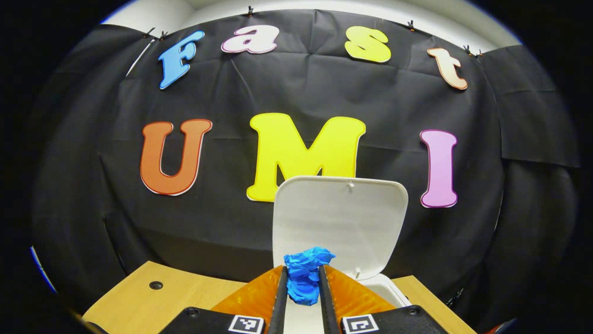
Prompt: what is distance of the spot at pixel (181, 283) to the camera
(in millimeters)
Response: 439 millimeters

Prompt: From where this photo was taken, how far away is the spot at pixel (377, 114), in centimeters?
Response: 58.2 centimeters

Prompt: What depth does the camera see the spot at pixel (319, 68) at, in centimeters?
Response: 61.2 centimeters

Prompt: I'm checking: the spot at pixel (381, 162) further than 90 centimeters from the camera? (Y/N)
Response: N

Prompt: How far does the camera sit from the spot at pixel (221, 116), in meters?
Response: 0.588 meters

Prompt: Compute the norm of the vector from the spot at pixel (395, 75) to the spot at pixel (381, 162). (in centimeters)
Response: 42.9 centimeters

